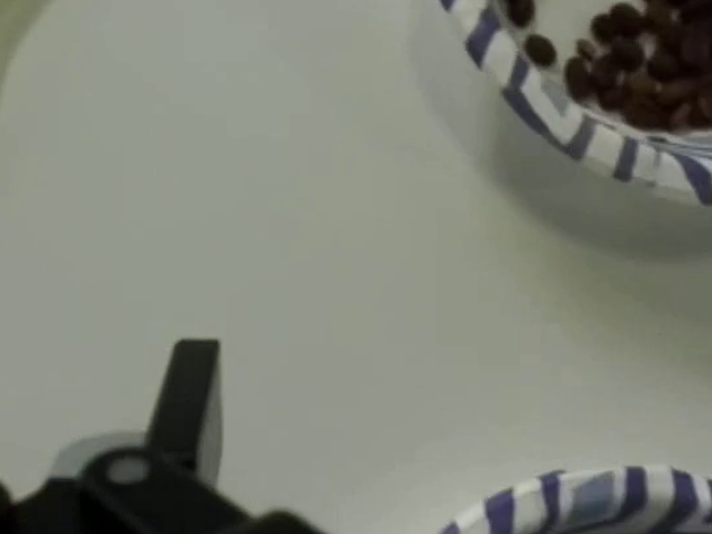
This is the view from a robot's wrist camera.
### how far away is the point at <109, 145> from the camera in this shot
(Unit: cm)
25.5 cm

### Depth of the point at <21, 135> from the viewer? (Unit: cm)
25.2 cm

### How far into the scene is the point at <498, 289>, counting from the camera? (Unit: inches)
10.4 in

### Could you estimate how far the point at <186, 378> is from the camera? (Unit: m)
0.139 m

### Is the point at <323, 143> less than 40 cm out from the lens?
yep

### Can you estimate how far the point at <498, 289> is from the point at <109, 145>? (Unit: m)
0.112 m

